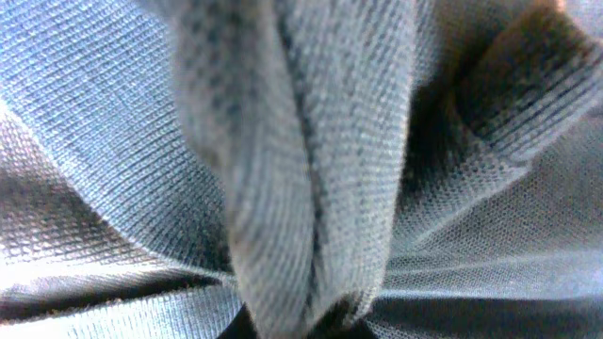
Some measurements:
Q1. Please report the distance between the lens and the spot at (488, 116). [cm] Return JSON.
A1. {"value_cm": 7.4}

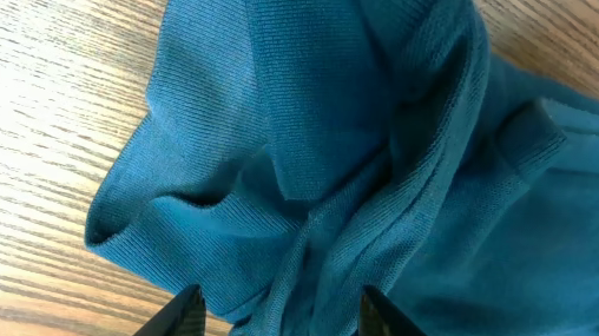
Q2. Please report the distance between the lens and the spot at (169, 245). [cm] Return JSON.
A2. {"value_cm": 16.2}

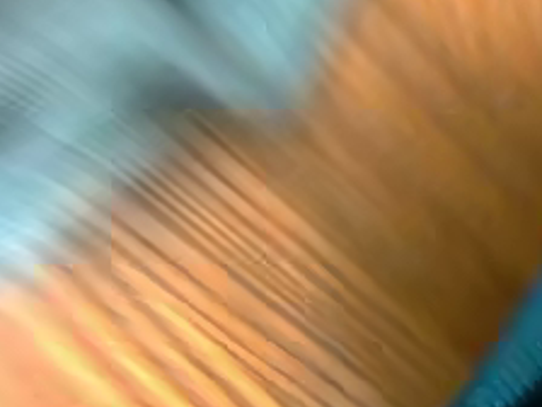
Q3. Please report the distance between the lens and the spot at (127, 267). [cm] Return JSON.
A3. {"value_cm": 12.1}

